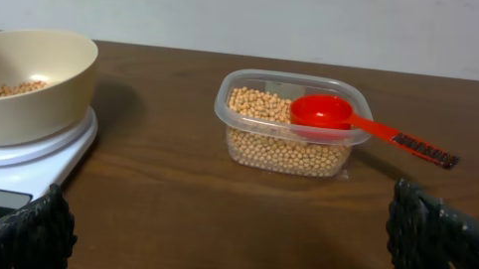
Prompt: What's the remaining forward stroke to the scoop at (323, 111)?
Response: The scoop at (323, 111) is 9.8 in ahead.

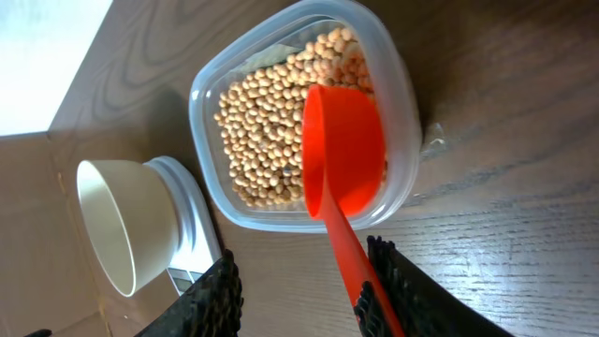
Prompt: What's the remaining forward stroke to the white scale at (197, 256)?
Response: The white scale at (197, 256) is 9.2 in ahead.

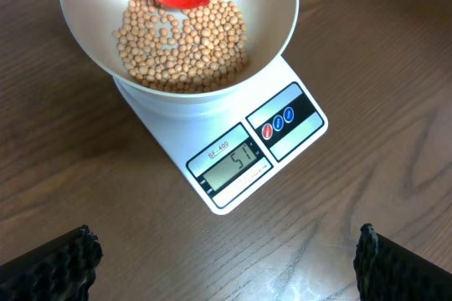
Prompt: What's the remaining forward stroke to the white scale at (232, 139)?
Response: The white scale at (232, 139) is 6.6 in ahead.

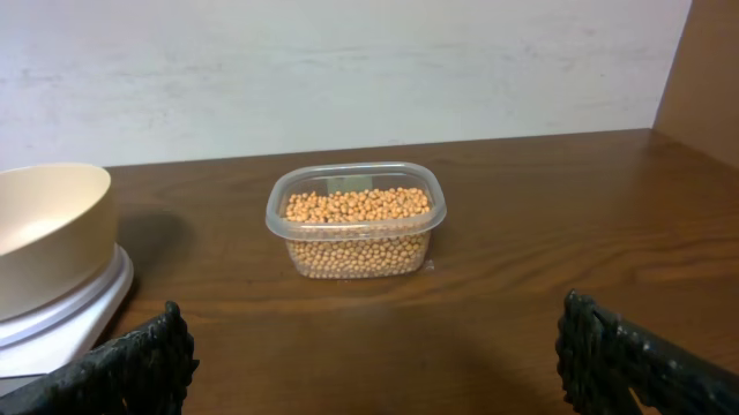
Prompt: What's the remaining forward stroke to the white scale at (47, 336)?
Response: The white scale at (47, 336) is 5.6 in ahead.

